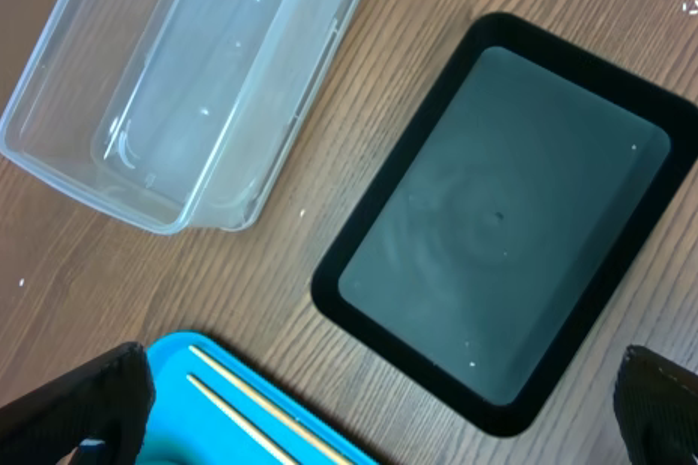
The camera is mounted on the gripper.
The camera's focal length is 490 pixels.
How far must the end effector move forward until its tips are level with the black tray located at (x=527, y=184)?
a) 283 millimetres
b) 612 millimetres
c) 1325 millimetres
a)
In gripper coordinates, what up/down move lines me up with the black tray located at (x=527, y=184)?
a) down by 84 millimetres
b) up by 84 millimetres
a)
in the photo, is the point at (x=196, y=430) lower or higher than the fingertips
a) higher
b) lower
b)
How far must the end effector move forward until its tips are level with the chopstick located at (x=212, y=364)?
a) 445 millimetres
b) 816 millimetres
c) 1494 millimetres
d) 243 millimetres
d)
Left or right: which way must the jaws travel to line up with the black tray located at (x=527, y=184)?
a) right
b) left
a)
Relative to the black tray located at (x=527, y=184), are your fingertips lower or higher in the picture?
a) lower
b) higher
a)
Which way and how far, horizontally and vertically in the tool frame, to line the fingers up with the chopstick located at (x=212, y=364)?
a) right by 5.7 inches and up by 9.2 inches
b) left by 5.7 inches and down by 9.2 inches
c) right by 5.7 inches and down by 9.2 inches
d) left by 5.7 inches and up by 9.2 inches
b)
